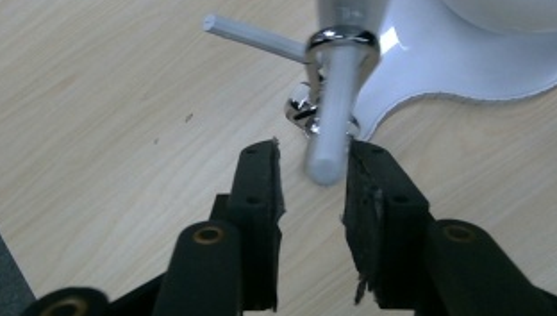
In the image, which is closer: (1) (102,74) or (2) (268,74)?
(2) (268,74)

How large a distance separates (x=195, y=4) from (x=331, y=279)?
0.818ft

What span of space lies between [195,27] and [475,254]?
1.003ft

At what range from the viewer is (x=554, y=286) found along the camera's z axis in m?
0.271

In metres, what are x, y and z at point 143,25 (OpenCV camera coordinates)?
(-0.116, -0.114, 0.330)

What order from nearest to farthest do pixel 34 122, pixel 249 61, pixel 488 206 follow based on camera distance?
pixel 488 206
pixel 249 61
pixel 34 122

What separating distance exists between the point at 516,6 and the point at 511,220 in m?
0.150

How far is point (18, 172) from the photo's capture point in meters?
0.335

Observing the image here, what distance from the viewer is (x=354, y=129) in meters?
0.284

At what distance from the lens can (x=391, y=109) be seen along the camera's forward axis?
28.6 centimetres

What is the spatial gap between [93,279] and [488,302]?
32.8cm

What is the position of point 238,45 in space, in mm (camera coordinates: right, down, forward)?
(-33, -93, 317)

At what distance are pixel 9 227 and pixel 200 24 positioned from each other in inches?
9.43

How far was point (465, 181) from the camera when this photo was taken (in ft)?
0.932

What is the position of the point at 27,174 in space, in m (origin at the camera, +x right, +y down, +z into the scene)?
(-0.216, 0.014, 0.334)

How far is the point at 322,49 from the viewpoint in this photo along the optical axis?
4.05 inches

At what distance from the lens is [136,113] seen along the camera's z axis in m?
0.324

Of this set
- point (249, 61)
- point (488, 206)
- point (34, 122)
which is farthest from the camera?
point (34, 122)

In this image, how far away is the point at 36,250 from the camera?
1.080 ft

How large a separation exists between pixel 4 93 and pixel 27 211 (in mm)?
108

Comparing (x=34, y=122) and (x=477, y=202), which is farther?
(x=34, y=122)

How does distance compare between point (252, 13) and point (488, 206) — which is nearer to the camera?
point (488, 206)

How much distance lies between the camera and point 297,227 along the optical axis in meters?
0.299
